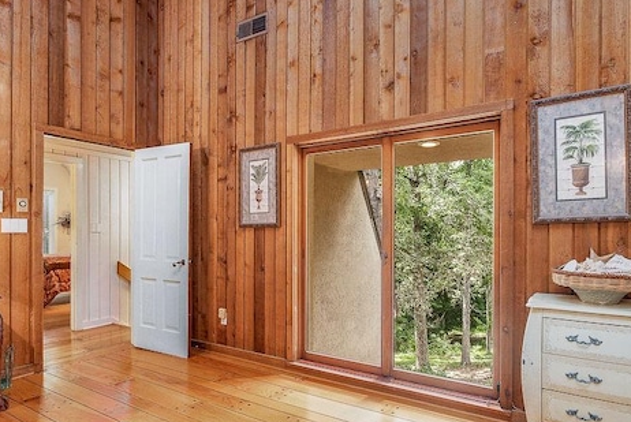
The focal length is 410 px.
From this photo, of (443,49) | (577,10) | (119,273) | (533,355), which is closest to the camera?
(533,355)

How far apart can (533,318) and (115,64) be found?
4.43m

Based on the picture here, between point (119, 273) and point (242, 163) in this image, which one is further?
point (119, 273)

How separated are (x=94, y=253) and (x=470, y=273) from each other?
474cm

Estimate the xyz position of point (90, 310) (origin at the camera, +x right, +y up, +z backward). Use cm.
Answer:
(-280, -127, -542)

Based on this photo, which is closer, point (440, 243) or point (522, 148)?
point (522, 148)

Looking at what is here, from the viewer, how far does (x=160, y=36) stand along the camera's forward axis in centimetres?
478

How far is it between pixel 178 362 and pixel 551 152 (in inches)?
140

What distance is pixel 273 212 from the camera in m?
3.69

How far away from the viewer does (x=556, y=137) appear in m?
2.38

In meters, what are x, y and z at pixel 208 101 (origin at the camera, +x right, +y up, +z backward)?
(-1.04, 1.07, -4.31)

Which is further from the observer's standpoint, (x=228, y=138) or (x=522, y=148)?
(x=228, y=138)

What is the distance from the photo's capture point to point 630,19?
2210mm

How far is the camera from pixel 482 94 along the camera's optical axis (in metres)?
2.67

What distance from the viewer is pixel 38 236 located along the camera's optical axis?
3824mm

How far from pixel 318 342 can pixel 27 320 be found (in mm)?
2484

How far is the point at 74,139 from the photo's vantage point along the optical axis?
4.14 m

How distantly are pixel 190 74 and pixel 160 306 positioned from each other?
93.8 inches

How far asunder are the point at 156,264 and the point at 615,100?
4.12 meters

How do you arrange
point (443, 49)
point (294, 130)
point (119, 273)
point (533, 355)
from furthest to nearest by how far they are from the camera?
point (119, 273), point (294, 130), point (443, 49), point (533, 355)

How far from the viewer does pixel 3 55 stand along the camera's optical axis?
3681mm

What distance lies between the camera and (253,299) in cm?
384

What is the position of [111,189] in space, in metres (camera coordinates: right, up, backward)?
(-2.67, 0.27, -5.78)
